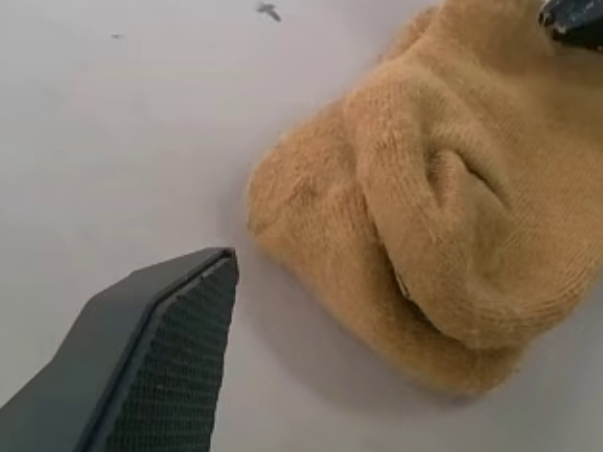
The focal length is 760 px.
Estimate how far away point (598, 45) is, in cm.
24.6
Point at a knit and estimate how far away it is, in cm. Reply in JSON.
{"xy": [454, 200], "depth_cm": 15.7}
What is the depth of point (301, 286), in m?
0.16
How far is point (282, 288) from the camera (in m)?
0.16
